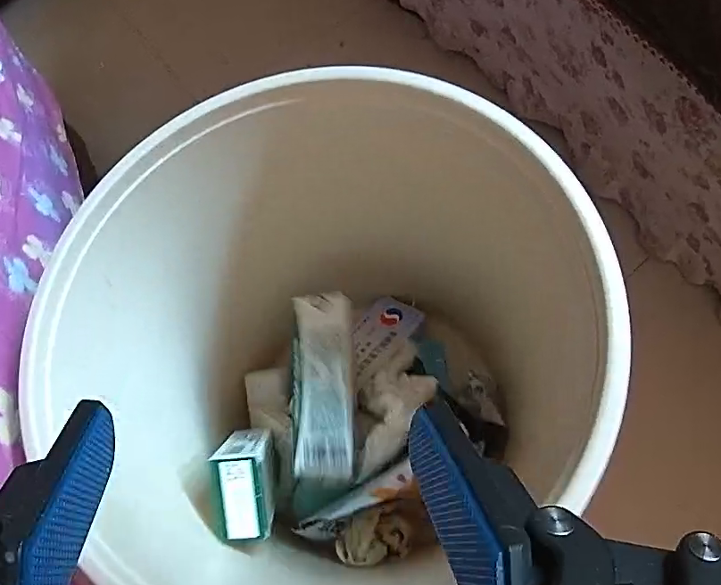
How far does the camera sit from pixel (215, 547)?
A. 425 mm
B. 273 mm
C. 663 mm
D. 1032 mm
B
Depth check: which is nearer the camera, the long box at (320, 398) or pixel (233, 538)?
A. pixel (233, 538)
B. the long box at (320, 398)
A
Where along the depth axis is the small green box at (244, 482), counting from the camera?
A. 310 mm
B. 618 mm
A
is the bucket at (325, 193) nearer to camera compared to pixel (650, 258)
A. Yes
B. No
A
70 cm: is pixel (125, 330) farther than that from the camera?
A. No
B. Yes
A
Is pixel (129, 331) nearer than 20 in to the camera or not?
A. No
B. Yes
B
